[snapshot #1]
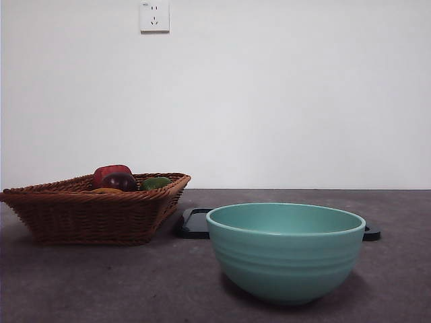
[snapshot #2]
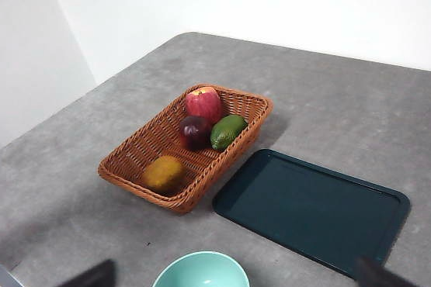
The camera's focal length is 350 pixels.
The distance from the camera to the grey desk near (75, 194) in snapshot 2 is 0.635 m.
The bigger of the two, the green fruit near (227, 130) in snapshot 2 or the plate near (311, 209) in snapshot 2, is the plate.
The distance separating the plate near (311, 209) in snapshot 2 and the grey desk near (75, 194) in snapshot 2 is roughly 0.418 m.
